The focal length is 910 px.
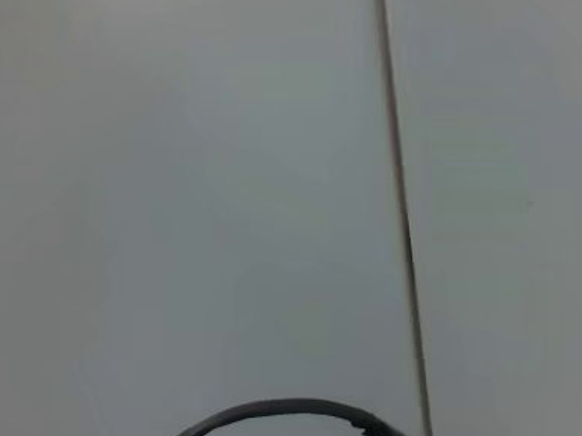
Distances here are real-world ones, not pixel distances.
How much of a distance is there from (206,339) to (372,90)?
8.19 inches

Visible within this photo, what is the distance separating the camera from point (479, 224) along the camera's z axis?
561 millimetres

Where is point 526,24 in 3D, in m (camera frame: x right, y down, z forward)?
(0.140, -0.115, 0.542)

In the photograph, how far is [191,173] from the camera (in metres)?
0.64

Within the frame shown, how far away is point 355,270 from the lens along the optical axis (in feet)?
1.96

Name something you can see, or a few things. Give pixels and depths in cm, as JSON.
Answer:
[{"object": "handle", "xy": [291, 406], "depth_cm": 62.0}]

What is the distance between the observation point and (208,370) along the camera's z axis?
64.3cm

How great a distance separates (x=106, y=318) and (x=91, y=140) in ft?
0.42

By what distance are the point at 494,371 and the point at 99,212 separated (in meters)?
0.30

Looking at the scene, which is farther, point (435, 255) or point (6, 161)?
point (6, 161)

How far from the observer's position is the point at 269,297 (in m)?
0.62

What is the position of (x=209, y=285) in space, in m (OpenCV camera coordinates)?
(-0.056, 0.047, 0.639)

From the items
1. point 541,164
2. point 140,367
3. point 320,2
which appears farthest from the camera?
point 140,367

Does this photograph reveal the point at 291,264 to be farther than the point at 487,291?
Yes

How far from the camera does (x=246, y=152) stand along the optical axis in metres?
0.62

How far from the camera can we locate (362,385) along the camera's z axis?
0.60 meters

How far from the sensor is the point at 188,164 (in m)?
0.64

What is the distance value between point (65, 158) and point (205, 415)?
0.21 meters
